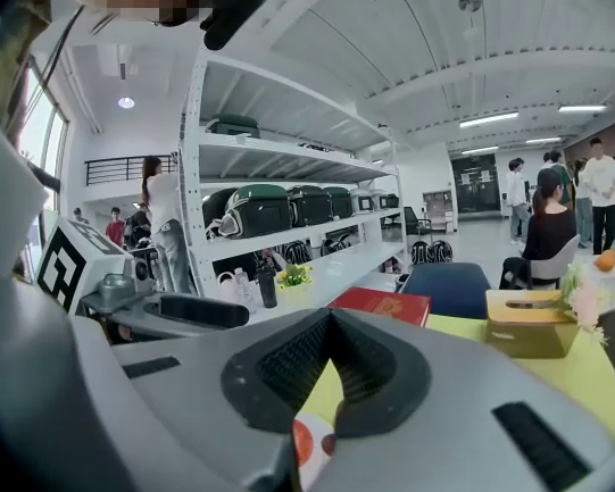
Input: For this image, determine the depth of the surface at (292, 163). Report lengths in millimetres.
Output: About 1033 millimetres
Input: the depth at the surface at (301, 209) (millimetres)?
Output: About 946 millimetres
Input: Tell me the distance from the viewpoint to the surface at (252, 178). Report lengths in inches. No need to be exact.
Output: About 50 inches
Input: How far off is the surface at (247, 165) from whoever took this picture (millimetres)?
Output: About 955 millimetres
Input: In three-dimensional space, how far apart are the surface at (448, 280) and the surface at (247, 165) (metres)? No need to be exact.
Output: About 1.19 metres
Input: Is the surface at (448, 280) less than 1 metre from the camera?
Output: Yes
